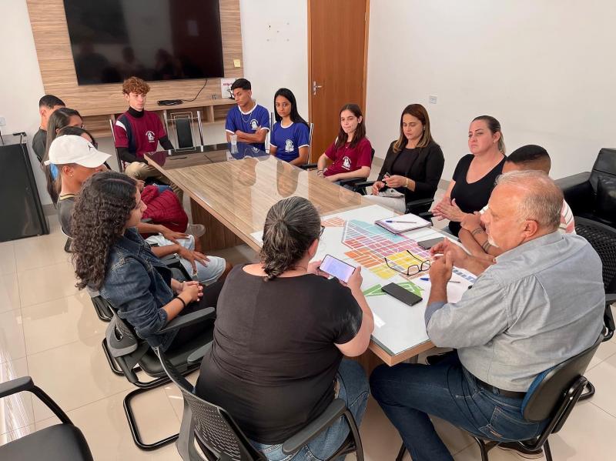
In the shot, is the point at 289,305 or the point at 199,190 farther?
the point at 199,190

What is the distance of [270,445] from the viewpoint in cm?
128

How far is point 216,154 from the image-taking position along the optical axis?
13.0 ft

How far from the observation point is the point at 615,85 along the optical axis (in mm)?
3516

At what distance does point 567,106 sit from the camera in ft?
12.7

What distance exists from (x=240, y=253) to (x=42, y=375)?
1755 mm

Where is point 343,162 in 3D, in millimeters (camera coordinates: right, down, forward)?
(307, -600, 3680)

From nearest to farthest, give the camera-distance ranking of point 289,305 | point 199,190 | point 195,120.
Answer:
point 289,305 → point 199,190 → point 195,120

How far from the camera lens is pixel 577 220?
2.53 metres

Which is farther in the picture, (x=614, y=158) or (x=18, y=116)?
(x=18, y=116)

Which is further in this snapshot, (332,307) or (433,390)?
(433,390)

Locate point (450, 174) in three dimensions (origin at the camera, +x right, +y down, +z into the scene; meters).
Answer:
(1.78, -0.70, 5.25)

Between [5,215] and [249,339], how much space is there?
12.7ft

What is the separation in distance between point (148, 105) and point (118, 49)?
0.63m

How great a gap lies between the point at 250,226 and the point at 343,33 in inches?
176

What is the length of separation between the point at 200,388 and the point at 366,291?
2.35 ft

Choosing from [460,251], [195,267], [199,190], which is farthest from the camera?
[199,190]

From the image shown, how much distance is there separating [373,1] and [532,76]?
264 cm

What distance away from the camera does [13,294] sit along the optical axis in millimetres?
3115

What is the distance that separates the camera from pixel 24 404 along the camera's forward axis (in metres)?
2.15

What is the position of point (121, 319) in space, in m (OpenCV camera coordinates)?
(-0.71, 0.34, 1.60)

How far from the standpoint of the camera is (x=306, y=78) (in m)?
5.82

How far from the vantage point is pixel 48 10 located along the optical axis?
13.3ft
